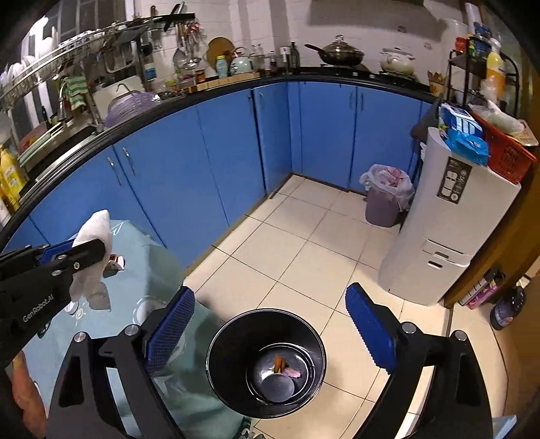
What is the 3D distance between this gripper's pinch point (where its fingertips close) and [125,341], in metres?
0.092

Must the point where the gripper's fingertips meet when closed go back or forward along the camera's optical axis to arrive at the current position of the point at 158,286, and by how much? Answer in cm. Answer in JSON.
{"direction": "forward", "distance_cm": 18.0}

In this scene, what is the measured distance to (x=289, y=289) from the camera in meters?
0.904

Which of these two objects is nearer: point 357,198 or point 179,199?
point 179,199

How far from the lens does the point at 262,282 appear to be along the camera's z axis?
37.26 inches

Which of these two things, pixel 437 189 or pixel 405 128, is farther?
pixel 405 128

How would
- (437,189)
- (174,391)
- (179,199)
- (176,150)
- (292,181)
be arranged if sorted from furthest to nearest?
(292,181) > (179,199) > (176,150) > (437,189) > (174,391)

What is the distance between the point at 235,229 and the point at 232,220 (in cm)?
7.5

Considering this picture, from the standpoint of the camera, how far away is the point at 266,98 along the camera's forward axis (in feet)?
3.224

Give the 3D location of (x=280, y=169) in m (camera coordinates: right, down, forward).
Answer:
(0.070, -0.407, 1.383)

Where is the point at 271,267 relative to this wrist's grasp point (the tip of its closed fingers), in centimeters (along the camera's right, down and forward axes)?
(0.6, 15.2, 87.1)

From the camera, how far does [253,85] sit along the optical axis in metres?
0.877

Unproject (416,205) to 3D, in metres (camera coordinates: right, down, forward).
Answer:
(0.497, -0.078, 0.572)

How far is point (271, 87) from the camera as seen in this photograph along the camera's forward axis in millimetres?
975

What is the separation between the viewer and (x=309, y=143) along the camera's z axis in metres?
1.299

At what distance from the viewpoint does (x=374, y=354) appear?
70 mm

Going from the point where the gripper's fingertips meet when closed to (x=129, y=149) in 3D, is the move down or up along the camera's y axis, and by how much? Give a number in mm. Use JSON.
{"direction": "up", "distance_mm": 302}

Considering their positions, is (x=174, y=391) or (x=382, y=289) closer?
(x=174, y=391)

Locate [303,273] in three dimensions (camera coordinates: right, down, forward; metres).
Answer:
(0.157, 0.212, 0.961)

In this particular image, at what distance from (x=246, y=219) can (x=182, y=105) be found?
0.778m

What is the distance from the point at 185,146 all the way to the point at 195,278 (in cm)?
63.3

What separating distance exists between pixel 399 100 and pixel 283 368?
126.5cm

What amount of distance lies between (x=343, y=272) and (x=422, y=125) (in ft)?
2.791

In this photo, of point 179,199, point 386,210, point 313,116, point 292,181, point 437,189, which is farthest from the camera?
point 292,181

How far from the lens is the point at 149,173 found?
25.29 inches

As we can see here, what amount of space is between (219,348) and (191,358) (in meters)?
0.068

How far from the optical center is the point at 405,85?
842mm
